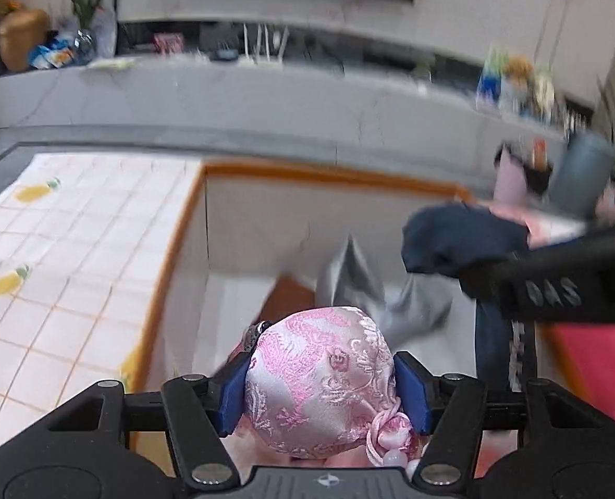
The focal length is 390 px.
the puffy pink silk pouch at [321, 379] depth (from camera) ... 117mm
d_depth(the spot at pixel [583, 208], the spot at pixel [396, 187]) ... 1157mm
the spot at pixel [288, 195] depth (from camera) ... 307mm
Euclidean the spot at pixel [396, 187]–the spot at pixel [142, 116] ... 1588mm
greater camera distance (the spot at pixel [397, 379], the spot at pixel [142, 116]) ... the spot at pixel [142, 116]
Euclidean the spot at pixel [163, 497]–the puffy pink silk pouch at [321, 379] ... 72mm
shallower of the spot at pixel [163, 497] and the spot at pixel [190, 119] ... the spot at pixel [163, 497]
